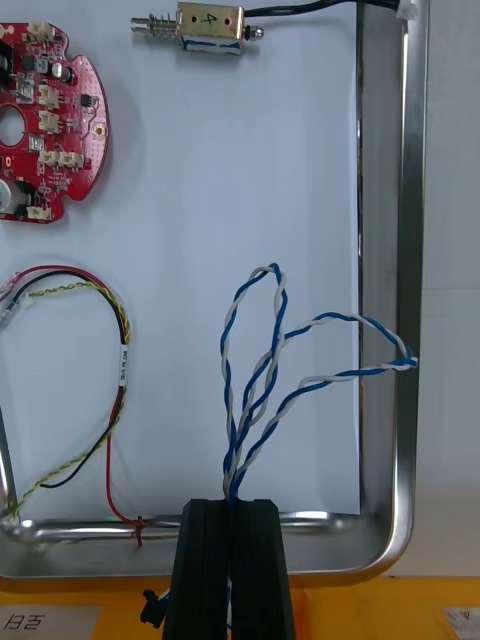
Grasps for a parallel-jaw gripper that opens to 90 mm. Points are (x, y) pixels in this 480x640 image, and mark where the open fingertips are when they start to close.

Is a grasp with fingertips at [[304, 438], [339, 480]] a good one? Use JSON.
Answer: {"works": false, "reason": "misses"}

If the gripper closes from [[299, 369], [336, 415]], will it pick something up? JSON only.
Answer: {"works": false, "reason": "misses"}

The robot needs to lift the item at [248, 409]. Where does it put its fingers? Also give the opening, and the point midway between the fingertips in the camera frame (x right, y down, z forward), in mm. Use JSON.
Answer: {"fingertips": [[181, 453], [284, 458]], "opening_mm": 39, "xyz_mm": [0, 52, 150]}

